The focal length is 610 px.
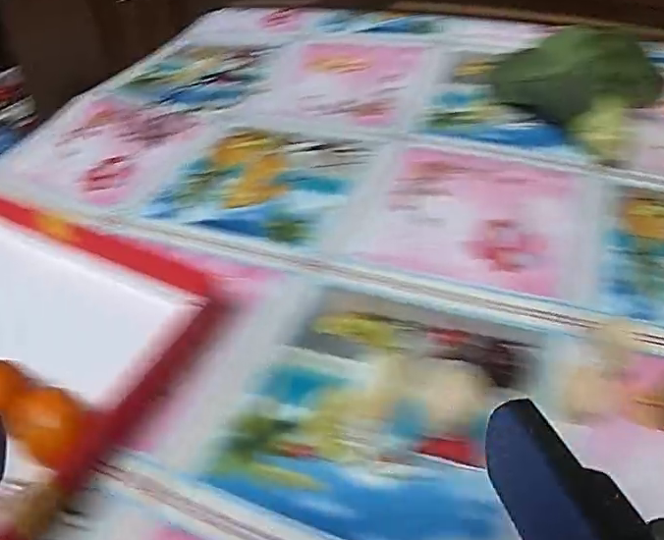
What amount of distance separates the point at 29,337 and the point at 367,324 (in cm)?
17.5

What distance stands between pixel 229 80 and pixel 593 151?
323mm

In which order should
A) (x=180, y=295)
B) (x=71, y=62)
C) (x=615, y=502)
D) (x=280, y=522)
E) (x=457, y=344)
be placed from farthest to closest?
(x=71, y=62) > (x=180, y=295) > (x=457, y=344) > (x=280, y=522) > (x=615, y=502)

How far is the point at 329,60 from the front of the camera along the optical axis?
0.530 metres

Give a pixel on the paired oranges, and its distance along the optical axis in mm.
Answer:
[44,418], 215 mm

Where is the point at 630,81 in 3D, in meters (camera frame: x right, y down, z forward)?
(0.216, -0.128, 0.379)

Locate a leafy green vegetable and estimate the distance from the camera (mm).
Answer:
[580, 75], 375 mm

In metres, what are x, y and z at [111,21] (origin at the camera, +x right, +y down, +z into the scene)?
(-0.552, -0.641, 1.383)

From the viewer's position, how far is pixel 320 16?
589 mm

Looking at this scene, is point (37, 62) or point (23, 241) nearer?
point (23, 241)

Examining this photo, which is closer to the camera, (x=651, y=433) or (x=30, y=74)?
(x=651, y=433)

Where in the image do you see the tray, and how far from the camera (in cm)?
[113, 251], 31.4 cm

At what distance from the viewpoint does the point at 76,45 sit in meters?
1.439

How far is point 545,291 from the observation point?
297 mm

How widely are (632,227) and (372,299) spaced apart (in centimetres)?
16.6

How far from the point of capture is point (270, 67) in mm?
536

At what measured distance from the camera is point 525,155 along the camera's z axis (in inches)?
15.56

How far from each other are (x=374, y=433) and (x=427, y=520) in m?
0.046

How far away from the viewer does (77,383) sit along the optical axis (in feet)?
0.868

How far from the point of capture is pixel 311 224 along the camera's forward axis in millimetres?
356
